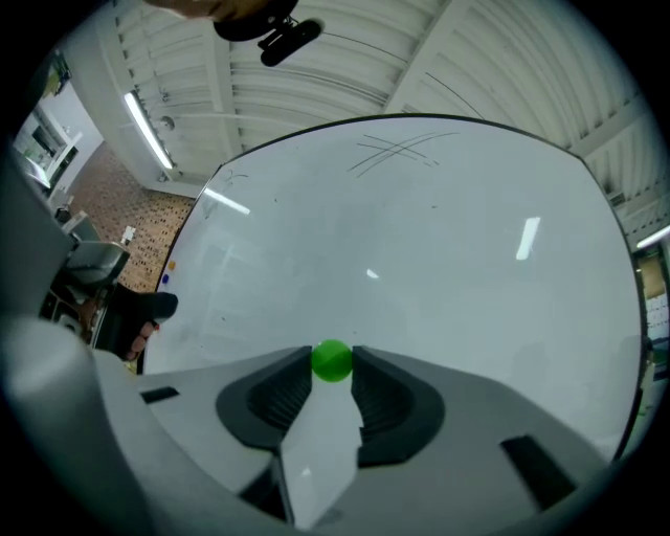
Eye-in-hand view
**Checking: how far is pixel x=242, y=322 from my camera right now?**
7.3 in.

**Pixel x=285, y=282 — depth?**
7.4 in.

**Compute the norm of the vector from pixel x=382, y=199 to pixel x=465, y=190.**
4.5 in.

**Distance of pixel x=465, y=190 from the lens?**
6.4 in.

**I want to know how far pixel x=291, y=315 is from the camera.**
6.7 in.

